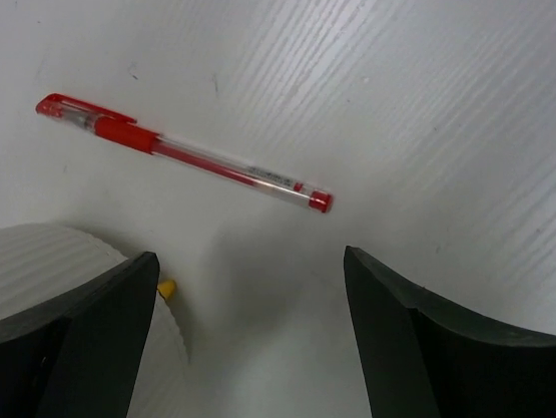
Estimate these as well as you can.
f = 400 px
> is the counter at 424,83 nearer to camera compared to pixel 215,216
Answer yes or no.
Yes
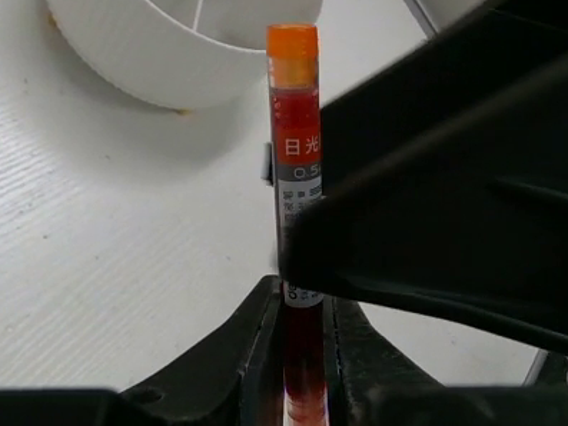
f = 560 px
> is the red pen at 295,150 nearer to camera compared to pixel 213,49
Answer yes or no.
Yes
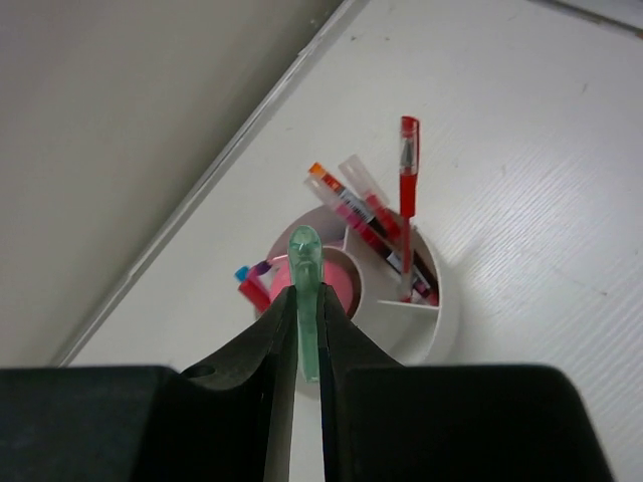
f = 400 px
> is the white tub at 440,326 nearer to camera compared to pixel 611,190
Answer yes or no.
Yes
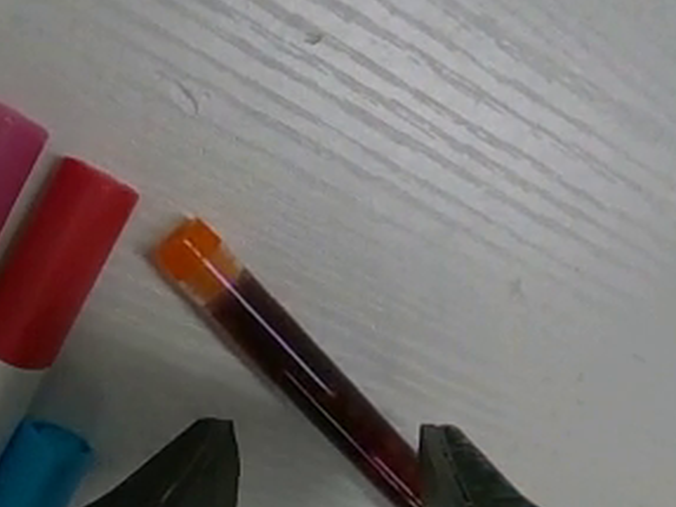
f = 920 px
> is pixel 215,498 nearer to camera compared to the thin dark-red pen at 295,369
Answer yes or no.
Yes
